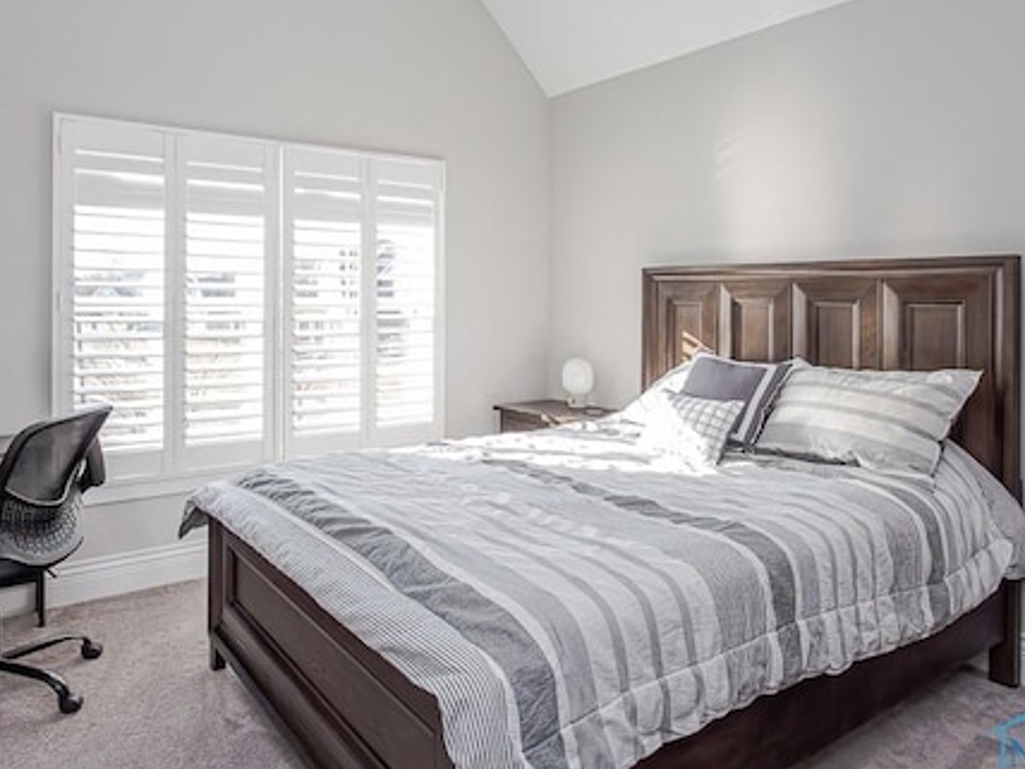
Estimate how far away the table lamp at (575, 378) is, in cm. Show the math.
Opposite edges: (577, 356), (577, 407)
Actual size ≈ 29.6 cm
Size in pixels = 407 - 356 = 51 px
Focal length ≈ 790 px
Distance from the camera = focal length · actual size / size in pixels = 790 · 29.6 / 51 = 458.5 cm
